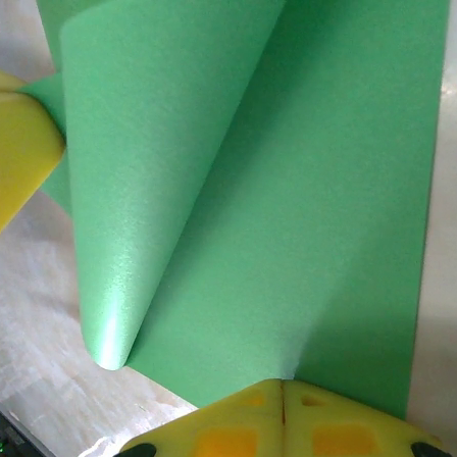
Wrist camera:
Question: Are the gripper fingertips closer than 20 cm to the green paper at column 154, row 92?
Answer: Yes.

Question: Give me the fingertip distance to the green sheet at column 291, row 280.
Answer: 0.033 m.

